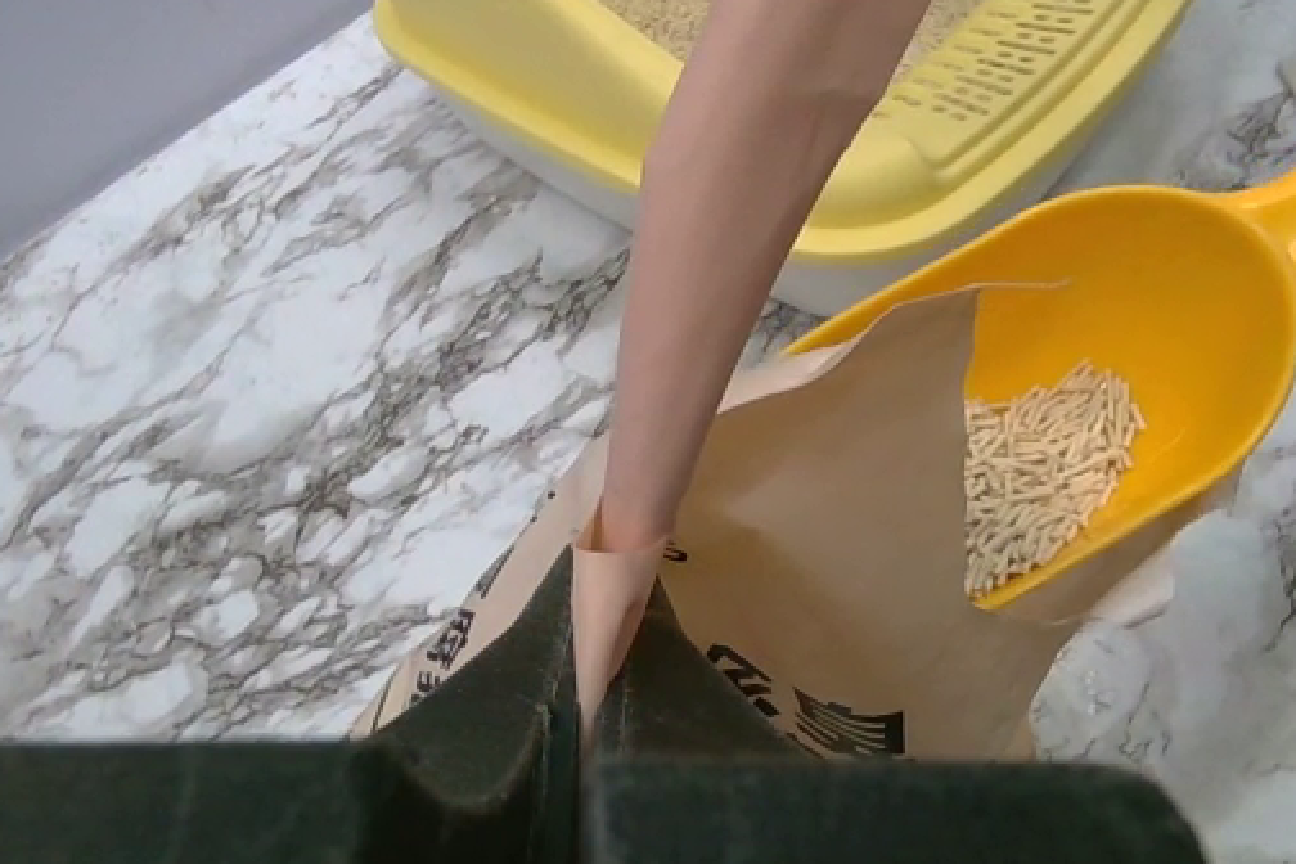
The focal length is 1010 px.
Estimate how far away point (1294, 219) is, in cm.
17.5
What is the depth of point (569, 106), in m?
0.426
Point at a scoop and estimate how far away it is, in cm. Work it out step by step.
Location: (1186, 291)
Edge pixels: (1115, 187), (1257, 441)
Size in the image = sqrt((1257 - 1115)^2 + (441 - 187)^2) = 291 px
Actual size: about 5.1 cm
Depth = focal length * actual size / size in the image = 1010 * 5.1 / 291 = 17.7 cm
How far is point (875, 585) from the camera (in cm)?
14.7
